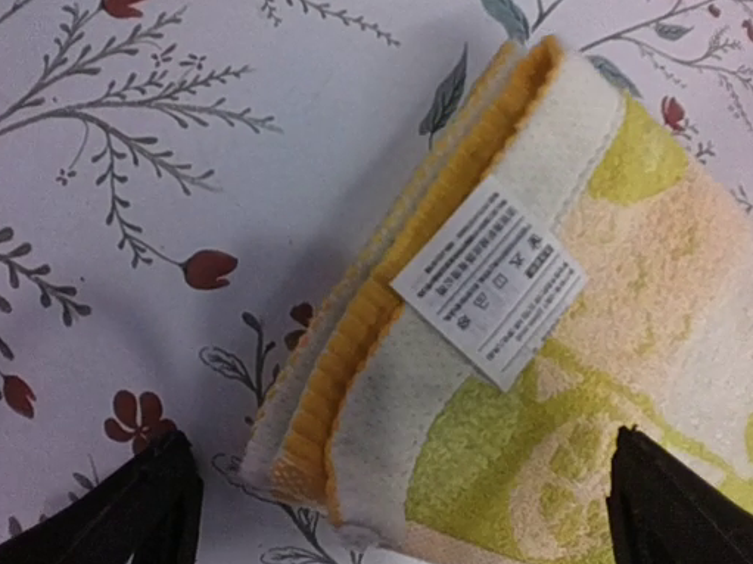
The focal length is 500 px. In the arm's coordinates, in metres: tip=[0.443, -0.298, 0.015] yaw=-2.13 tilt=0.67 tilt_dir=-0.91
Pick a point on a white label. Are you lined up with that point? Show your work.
White label: at (495, 280)
Going straight down, the gripper lands at: (402, 464)
Offset right in the picture ≈ 0.017 m
Offset up in the picture ≈ 0.038 m
Picture right, in the arm's axes = (cos(yaw), sin(yaw)) = (cos(-2.13), sin(-2.13)) = (-0.531, -0.848)
Picture up, in the arm's axes = (-sin(yaw), cos(yaw)) = (0.848, -0.531)
Move = offset right × picture right + offset up × picture up = 0.017 × (-0.531, -0.848) + 0.038 × (0.848, -0.531) = (0.023, -0.035) m
Target = tip + move = (0.443, -0.298) + (0.023, -0.035) = (0.466, -0.333) m
Length of the move = √(0.023² + (-0.035)²) = 0.042 m
Lined up (within 0.02 m)? 0.042 ≥ 0.02, so no
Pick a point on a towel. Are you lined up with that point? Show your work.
Towel: at (694, 342)
Going straight down, the gripper lands at: (402, 464)
Offset right in the picture ≈ 0.081 m
Offset up in the picture ≈ 0.020 m
Picture right, in the arm's axes = (cos(yaw), sin(yaw)) = (cos(-2.13), sin(-2.13)) = (-0.531, -0.848)
Picture up, in the arm's axes = (-sin(yaw), cos(yaw)) = (0.848, -0.531)
Move = offset right × picture right + offset up × picture up = 0.081 × (-0.531, -0.848) + 0.020 × (0.848, -0.531) = (-0.026, -0.079) m
Target = tip + move = (0.443, -0.298) + (-0.026, -0.079) = (0.417, -0.377) m
Length of the move = √((-0.026)² + (-0.079)²) = 0.083 m
Lined up (within 0.02 m)? 0.083 ≥ 0.02, so no
